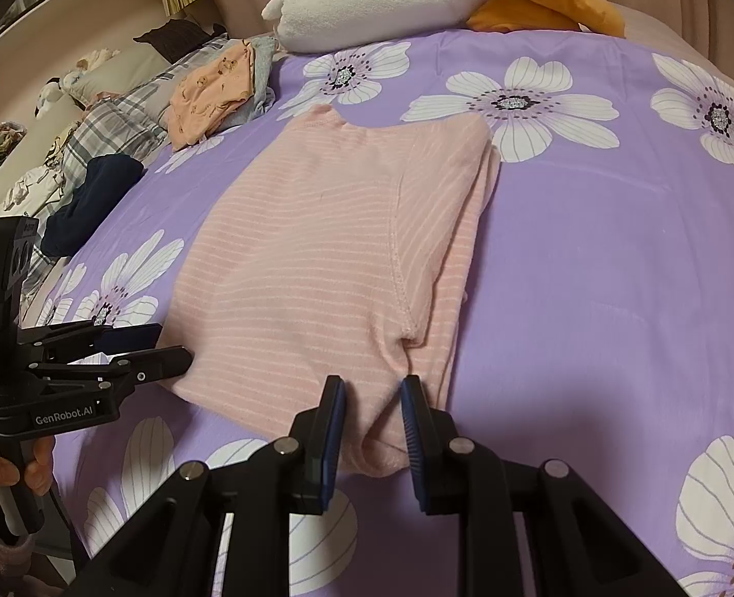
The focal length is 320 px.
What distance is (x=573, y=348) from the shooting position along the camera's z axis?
0.119 metres

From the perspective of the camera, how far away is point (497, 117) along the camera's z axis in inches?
10.13

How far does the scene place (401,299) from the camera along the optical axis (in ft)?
0.420

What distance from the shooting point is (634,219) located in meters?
0.146

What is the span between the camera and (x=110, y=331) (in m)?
0.168

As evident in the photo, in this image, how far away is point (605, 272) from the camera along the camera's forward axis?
13.4 cm

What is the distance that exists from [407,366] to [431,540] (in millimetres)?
73

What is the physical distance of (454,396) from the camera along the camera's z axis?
4.87 inches

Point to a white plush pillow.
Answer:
(373, 7)

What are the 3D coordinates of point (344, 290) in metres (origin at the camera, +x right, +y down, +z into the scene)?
(-0.010, -0.004, 0.139)

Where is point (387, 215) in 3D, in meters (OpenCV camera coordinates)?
(0.010, -0.042, 0.156)

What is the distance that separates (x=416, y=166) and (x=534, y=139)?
0.136 m

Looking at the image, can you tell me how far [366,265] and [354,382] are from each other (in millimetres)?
53

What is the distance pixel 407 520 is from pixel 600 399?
0.095m

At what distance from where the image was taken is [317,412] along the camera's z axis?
95 mm

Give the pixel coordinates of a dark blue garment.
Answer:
(91, 197)

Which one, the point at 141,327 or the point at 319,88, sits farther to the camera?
the point at 319,88

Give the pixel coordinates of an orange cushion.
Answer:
[548, 7]

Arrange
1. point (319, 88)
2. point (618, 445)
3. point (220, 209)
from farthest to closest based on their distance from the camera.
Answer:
point (319, 88)
point (220, 209)
point (618, 445)

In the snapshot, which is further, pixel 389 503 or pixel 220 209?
pixel 220 209
